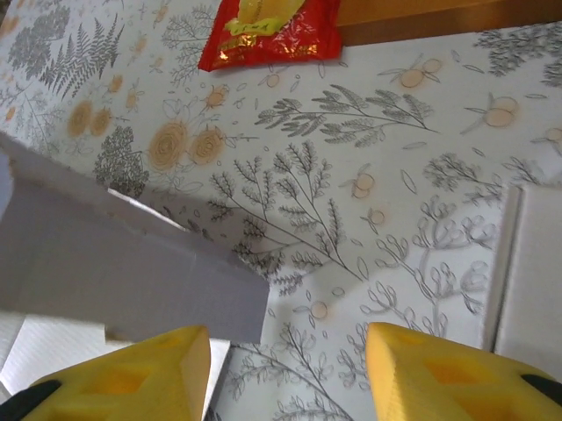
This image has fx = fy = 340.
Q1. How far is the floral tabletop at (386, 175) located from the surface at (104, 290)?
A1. 0.134 m.

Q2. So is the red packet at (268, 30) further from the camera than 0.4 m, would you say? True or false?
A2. False.

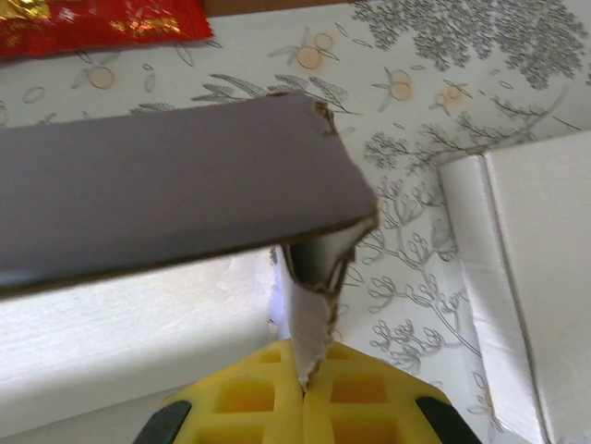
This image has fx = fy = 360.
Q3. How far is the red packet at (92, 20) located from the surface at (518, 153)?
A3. 0.180 m.

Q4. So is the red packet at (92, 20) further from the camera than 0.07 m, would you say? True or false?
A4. True.

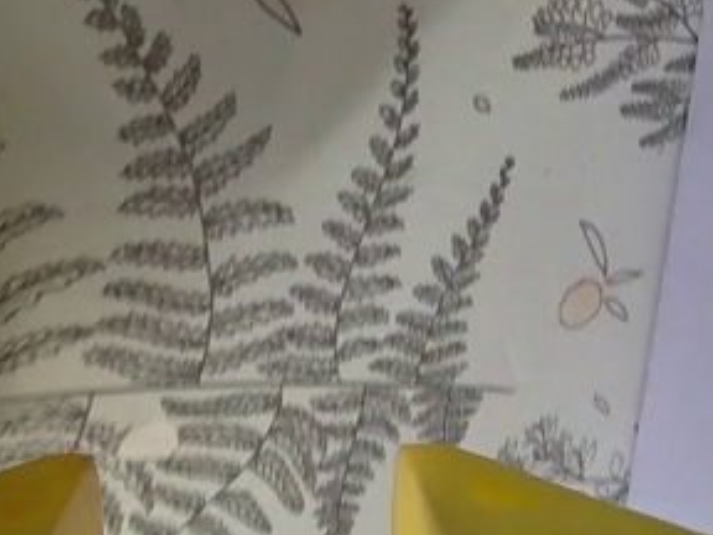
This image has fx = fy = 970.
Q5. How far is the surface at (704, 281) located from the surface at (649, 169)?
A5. 0.019 m.

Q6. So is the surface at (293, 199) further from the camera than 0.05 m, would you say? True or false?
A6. True.

